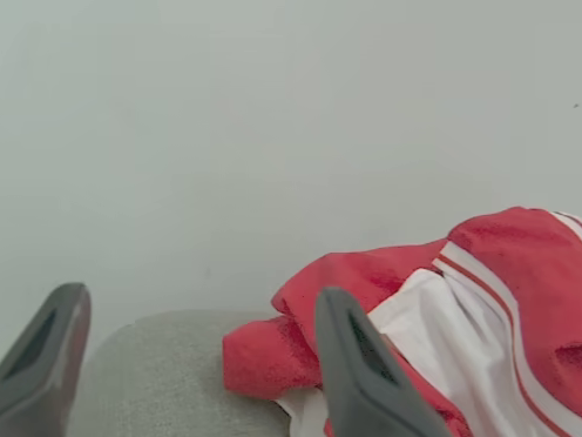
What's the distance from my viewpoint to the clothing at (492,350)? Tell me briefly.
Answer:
From the viewpoint of this photo, the clothing at (492,350) is 29.0 centimeters away.
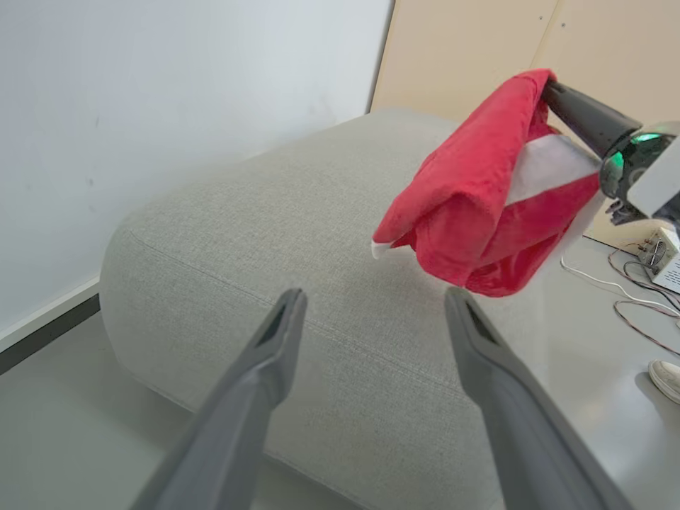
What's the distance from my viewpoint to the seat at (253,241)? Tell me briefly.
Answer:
From the viewpoint of this photo, the seat at (253,241) is 40.6 centimeters away.
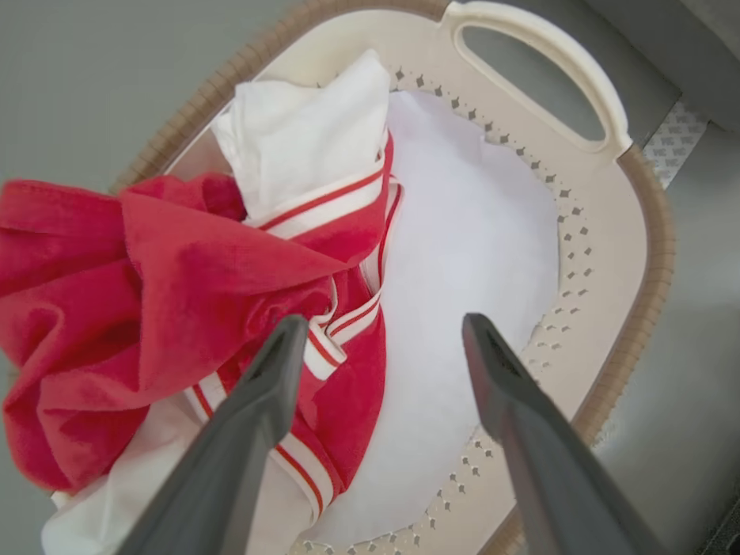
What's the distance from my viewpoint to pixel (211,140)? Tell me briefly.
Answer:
From the viewpoint of this photo, pixel (211,140) is 18.6 centimeters away.
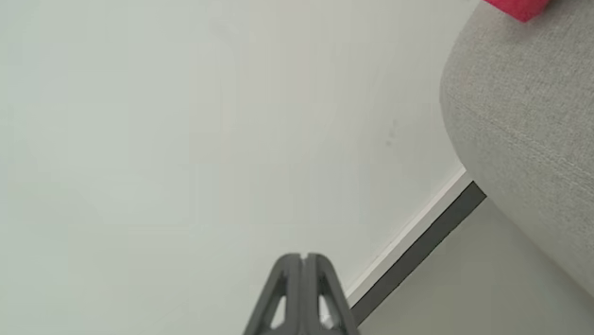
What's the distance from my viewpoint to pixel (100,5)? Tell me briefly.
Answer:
From the viewpoint of this photo, pixel (100,5) is 59.3 centimeters away.
